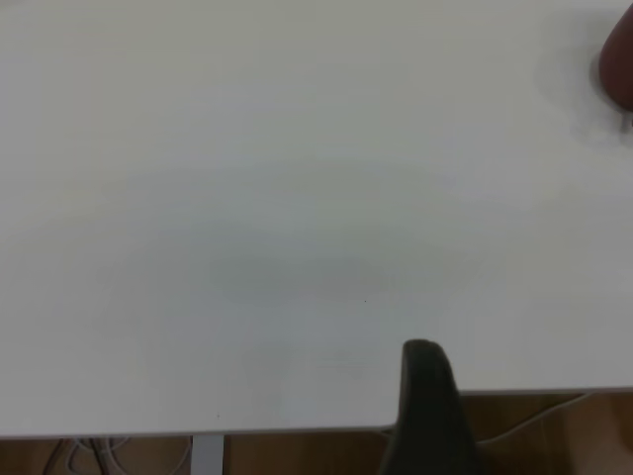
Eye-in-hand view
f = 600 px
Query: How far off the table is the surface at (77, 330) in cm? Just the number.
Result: 0.0
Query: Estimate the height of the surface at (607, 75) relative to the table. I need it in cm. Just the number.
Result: 1.6
